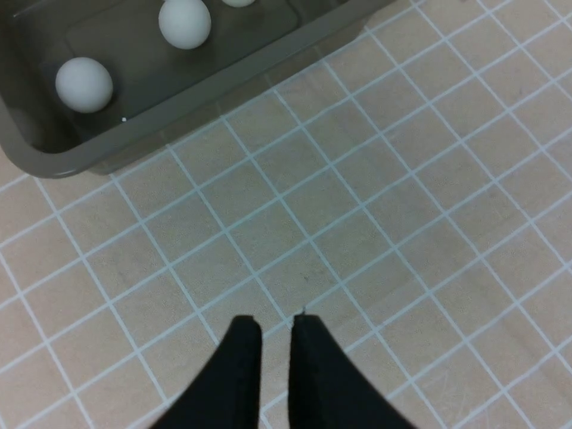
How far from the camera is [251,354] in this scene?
3.75 inches

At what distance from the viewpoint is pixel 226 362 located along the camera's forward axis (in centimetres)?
9.2

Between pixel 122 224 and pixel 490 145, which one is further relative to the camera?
pixel 490 145

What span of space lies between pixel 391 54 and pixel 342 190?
0.424 feet

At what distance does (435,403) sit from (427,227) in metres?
0.123

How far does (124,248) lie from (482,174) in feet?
0.900

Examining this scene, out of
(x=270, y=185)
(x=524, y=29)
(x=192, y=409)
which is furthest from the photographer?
(x=524, y=29)

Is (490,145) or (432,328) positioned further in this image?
(490,145)

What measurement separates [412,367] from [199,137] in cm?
22.9

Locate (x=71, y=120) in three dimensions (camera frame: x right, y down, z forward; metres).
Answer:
(-0.165, -0.073, 0.411)

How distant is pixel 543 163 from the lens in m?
0.426

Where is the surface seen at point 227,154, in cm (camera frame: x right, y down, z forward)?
(-4.5, -4.6, 41.2)

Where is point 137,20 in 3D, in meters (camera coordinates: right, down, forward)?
(-0.123, -0.161, 0.445)

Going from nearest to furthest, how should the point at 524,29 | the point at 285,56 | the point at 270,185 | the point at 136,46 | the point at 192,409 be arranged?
the point at 192,409
the point at 285,56
the point at 270,185
the point at 136,46
the point at 524,29

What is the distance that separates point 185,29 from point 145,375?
0.832ft

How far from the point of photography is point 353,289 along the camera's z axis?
385mm

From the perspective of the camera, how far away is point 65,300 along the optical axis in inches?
14.56

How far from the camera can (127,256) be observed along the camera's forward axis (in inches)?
15.05

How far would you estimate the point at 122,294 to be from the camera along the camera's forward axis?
0.373 m

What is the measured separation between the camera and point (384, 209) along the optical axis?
40.5 cm

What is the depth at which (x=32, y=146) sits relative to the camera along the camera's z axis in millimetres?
309

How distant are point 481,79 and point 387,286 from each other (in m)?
0.193

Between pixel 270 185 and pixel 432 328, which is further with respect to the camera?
pixel 270 185
